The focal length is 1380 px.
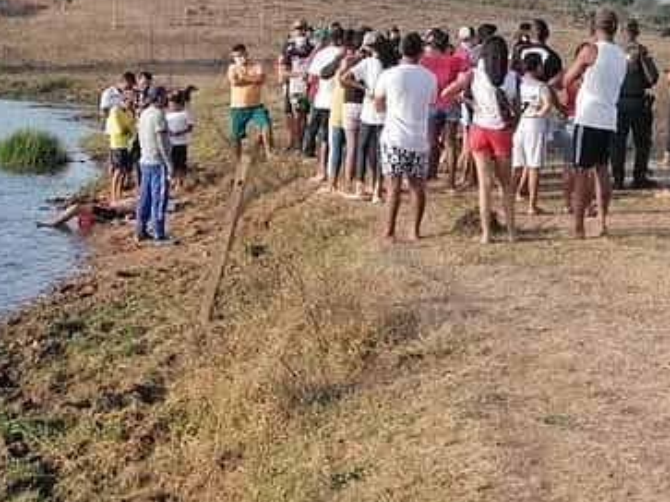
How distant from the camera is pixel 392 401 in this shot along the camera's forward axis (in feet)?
24.9

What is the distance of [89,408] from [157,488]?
2.01 meters

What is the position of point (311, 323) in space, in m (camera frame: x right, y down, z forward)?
(-0.16, 0.48, 8.97)

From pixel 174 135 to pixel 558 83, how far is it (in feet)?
20.3

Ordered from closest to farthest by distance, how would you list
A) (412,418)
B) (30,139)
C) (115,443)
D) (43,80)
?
(412,418)
(115,443)
(30,139)
(43,80)

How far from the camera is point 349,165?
14.2m

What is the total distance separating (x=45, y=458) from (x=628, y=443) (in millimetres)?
4036

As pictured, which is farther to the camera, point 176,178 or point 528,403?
point 176,178

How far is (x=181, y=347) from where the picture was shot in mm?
10754

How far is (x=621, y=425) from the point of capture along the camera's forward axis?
22.6ft

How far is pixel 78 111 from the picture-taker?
37.7 metres

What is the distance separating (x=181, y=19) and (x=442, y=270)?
45444mm

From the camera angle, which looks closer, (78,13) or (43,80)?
(43,80)

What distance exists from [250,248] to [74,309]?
6.16 feet

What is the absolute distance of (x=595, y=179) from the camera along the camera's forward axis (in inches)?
490

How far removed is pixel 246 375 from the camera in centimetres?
872

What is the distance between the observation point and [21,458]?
9.02m

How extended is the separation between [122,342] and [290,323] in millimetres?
2478

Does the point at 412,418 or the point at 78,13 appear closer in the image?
the point at 412,418

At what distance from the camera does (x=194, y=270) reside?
14156 millimetres

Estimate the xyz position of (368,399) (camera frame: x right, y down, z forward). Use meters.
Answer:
(0.19, 0.84, 7.75)

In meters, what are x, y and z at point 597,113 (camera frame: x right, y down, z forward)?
(2.05, -1.08, 10.69)

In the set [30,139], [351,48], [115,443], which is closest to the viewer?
[115,443]
